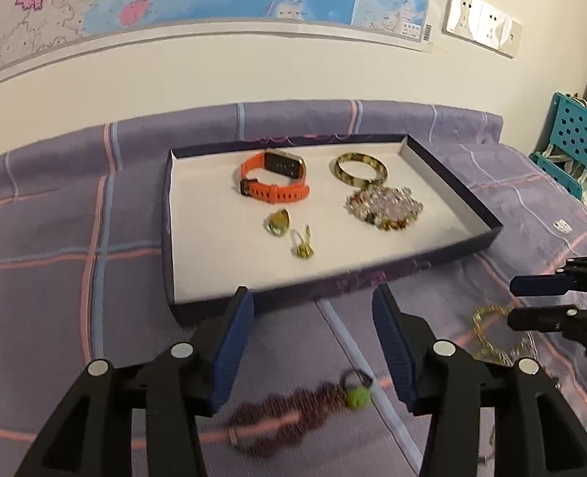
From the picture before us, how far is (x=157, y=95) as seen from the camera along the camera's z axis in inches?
12.17

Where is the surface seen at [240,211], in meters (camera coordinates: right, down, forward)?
(-0.049, -0.024, 0.267)

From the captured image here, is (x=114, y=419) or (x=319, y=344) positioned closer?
(x=114, y=419)

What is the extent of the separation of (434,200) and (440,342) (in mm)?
275

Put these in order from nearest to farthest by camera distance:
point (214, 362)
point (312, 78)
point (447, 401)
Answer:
point (447, 401) → point (214, 362) → point (312, 78)

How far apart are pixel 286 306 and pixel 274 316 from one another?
1.1 cm

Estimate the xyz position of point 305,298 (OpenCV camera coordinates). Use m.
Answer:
(0.008, 0.041, 0.201)

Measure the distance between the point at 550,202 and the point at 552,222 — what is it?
0.205 feet

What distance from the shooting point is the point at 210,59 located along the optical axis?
303 mm

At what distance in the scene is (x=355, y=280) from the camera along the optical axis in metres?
0.20

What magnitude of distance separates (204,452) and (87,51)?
1.297ft

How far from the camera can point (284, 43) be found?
31.9cm

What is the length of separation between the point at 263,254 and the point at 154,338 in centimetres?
10.6

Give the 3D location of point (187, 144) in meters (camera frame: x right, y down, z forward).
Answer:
(-0.132, -0.114, 0.341)

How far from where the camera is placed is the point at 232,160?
0.31m

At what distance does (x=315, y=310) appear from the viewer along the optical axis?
206mm

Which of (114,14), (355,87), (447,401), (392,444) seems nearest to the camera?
(447,401)

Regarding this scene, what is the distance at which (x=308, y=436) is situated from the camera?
0.14 metres

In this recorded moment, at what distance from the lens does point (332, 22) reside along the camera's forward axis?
1.026 ft

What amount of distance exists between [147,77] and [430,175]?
367 mm

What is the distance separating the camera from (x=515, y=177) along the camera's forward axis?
0.38m

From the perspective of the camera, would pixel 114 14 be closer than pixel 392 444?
No

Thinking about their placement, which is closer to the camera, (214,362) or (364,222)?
(214,362)
